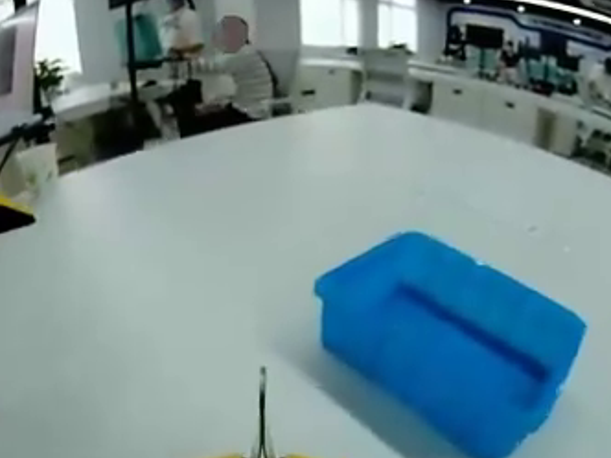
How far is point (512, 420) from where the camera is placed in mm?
160

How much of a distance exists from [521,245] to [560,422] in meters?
0.251

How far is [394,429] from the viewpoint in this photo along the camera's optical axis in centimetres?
20.8

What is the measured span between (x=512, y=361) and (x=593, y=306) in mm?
156

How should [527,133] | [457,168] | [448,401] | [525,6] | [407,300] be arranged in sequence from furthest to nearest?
[525,6], [527,133], [457,168], [407,300], [448,401]

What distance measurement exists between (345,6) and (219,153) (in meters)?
5.738

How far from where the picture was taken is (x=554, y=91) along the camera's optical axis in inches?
169.34

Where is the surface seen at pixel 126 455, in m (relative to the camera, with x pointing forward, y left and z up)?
(0.179, 0.101, -0.130)

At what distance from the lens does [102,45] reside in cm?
372.0

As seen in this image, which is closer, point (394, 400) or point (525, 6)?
point (394, 400)

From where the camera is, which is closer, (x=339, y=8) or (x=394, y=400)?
(x=394, y=400)

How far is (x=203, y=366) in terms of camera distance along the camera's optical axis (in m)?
0.248

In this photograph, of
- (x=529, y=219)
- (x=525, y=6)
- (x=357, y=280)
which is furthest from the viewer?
(x=525, y=6)

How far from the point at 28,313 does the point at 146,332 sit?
0.128 m

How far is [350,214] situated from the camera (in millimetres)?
464

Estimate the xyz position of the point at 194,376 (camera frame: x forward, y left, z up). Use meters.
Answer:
(0.240, 0.074, -0.098)

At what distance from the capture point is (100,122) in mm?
2430

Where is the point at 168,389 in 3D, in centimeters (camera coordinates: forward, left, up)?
(22.7, 8.8, -10.4)

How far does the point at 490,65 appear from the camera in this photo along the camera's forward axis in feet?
15.232

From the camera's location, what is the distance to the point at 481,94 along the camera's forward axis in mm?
2371

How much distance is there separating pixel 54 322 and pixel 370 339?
257mm

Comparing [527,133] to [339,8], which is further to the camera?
[339,8]

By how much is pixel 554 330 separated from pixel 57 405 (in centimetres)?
34.9
